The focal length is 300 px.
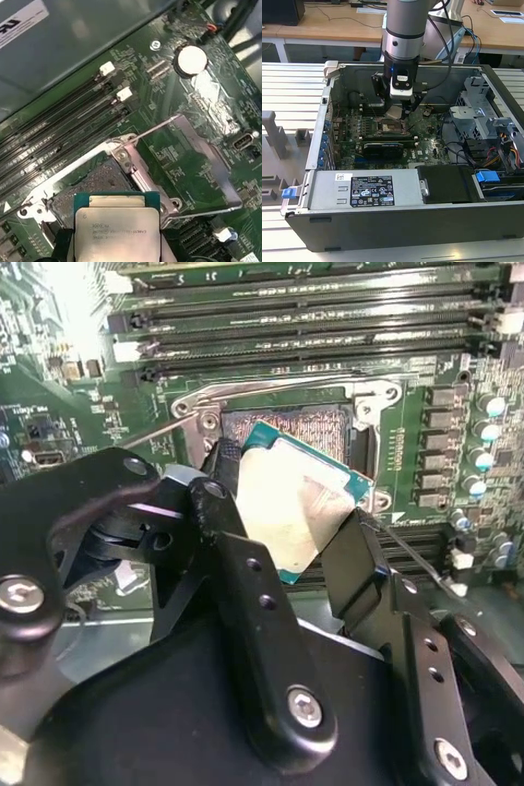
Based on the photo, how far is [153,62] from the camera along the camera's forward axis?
0.713 ft

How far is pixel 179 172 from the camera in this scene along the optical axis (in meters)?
0.220

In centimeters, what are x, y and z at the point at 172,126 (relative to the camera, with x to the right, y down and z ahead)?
(2.9, -0.3, 21.9)

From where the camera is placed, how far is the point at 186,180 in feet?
0.724

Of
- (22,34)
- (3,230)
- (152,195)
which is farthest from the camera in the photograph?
(3,230)

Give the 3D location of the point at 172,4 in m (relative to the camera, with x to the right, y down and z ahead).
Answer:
(0.029, -0.089, 0.213)

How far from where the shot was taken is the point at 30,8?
0.097m

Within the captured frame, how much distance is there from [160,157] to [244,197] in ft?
0.220

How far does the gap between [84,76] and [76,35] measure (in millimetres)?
60

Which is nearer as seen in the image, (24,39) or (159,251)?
(24,39)

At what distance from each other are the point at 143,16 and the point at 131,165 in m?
0.101

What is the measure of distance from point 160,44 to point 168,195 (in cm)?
10.8

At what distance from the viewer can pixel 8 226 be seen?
0.210 m

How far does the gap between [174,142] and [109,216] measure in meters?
0.086

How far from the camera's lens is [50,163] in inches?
8.22

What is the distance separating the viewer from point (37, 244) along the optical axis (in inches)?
8.32

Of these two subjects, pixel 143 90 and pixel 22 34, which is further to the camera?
pixel 143 90

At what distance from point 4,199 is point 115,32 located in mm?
141

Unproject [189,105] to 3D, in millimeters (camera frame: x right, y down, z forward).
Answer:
(42, -19, 220)

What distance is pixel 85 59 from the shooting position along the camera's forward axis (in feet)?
0.675

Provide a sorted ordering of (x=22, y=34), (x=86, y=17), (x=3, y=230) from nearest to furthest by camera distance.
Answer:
(x=22, y=34)
(x=86, y=17)
(x=3, y=230)

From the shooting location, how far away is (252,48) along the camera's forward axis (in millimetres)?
239

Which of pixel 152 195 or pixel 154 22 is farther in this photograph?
pixel 154 22
